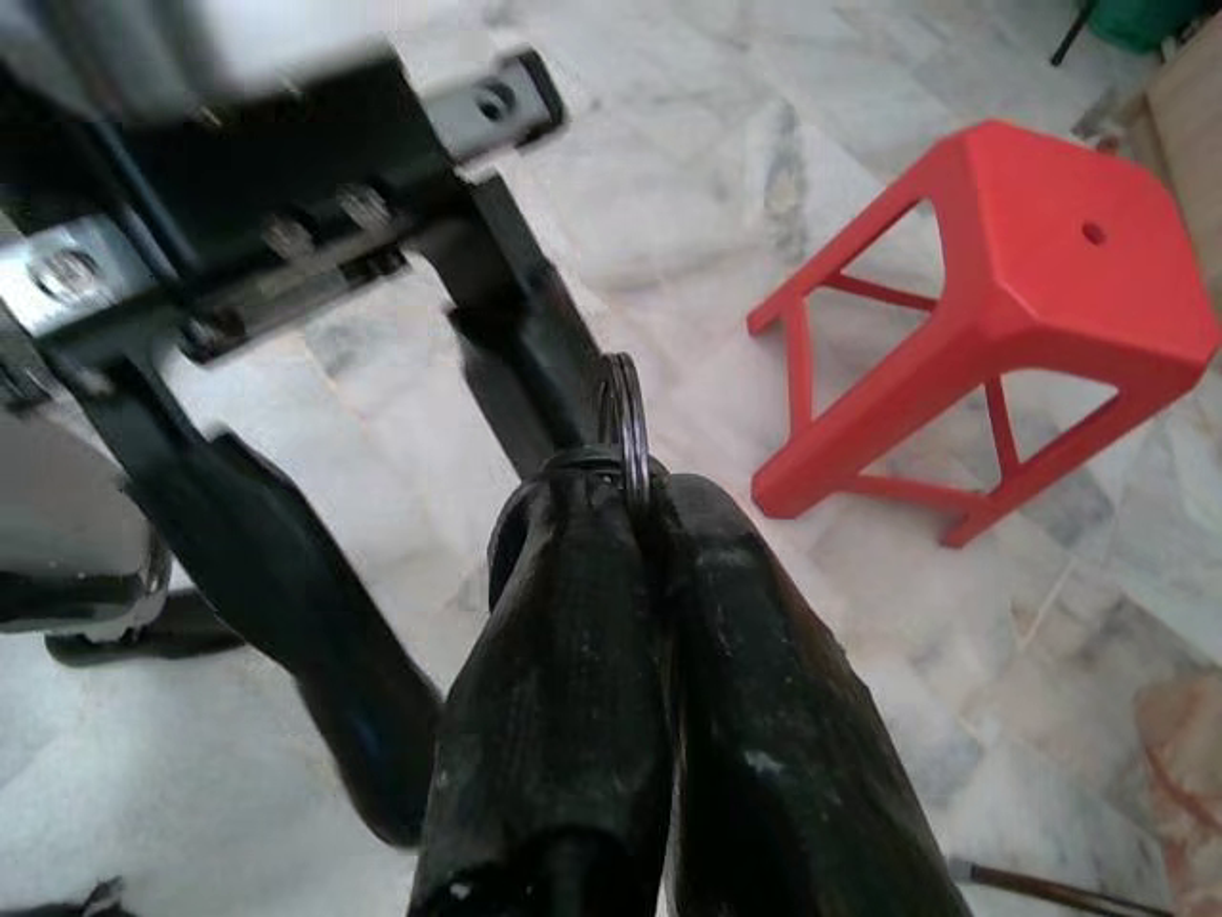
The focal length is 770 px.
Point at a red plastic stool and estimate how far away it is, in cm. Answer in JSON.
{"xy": [1066, 253], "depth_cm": 72.4}
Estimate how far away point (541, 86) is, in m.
0.12
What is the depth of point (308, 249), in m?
0.11
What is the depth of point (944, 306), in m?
0.73
